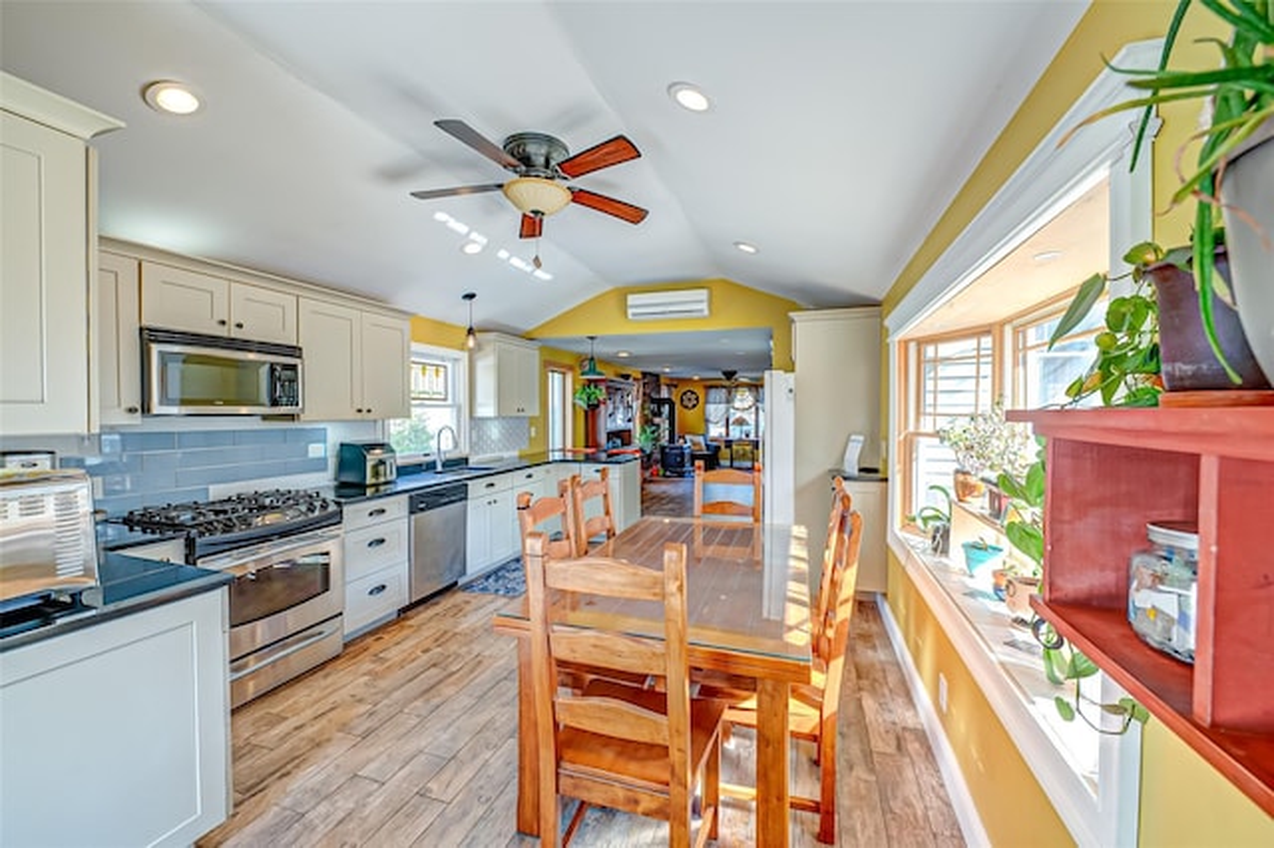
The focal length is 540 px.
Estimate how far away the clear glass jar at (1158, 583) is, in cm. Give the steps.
Edge pixels: (1169, 522), (1166, 654)
Actual size: about 14.3 cm
Size in the image = sqrt((1169 - 1166)^2 + (654 - 522)^2) = 132 px
Distance from the camera = focal length * actual size / size in the image = 540 * 14.3 / 132 = 58.5 cm
